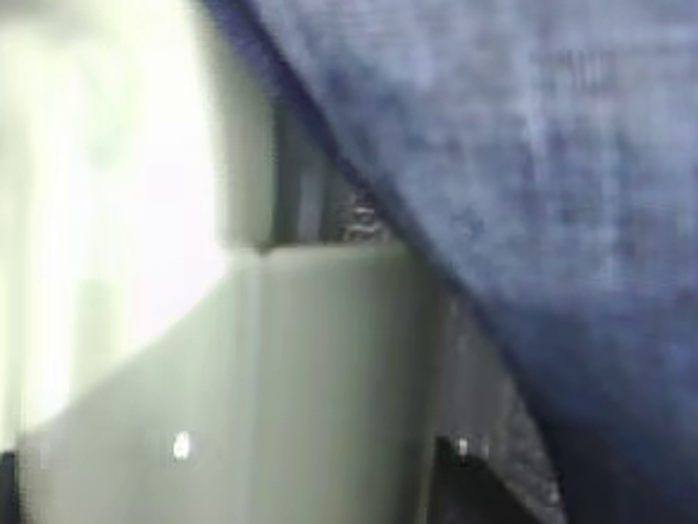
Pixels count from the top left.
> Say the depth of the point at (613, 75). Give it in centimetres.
7.3 centimetres
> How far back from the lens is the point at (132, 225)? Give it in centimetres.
9.5 centimetres
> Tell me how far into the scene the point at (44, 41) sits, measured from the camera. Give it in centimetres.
9.9 centimetres
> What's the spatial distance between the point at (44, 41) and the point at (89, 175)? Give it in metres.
0.013 metres
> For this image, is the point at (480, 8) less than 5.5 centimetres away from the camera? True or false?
False
